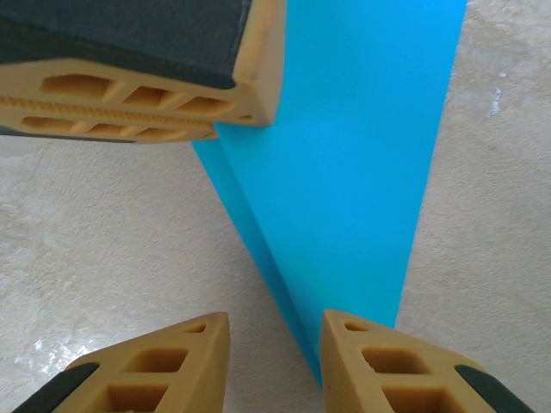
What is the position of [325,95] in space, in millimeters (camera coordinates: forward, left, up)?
(115, -18, 37)

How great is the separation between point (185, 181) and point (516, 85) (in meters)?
0.130

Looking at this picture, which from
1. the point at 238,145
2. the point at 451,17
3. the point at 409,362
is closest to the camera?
the point at 409,362

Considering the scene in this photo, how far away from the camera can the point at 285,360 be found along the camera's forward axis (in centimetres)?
11.3

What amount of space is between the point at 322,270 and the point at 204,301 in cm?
4.2

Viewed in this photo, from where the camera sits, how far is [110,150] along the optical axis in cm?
12.6

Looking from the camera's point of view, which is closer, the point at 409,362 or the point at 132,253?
the point at 409,362

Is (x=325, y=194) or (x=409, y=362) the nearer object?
(x=409, y=362)

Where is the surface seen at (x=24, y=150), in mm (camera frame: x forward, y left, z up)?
(126, 94, 20)

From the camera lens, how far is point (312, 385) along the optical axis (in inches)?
4.39

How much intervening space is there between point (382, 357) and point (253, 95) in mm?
60

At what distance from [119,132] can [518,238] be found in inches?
5.20

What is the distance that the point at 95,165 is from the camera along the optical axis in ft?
0.410

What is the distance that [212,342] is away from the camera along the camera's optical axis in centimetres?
7.3

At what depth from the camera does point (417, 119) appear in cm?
12.2

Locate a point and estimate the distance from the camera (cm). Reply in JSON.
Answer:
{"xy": [344, 198], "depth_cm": 11.3}

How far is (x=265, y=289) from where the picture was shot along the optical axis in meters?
0.117

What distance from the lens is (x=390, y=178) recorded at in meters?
0.117
